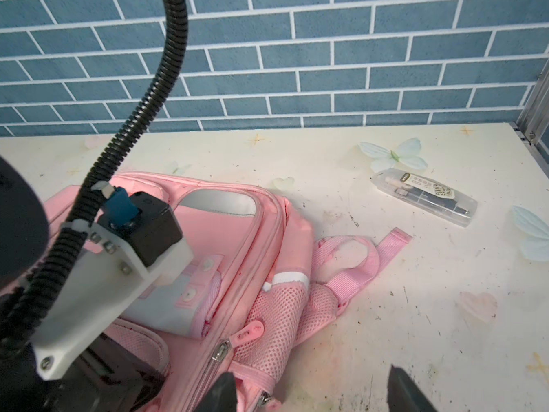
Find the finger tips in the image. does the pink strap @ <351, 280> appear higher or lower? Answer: Higher
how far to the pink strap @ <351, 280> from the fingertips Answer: Roughly 23.0 centimetres
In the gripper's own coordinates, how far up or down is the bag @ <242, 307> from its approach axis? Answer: Down by 8.8 centimetres
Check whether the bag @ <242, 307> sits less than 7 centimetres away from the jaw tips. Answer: No
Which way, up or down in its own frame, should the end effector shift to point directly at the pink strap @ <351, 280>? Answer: Down
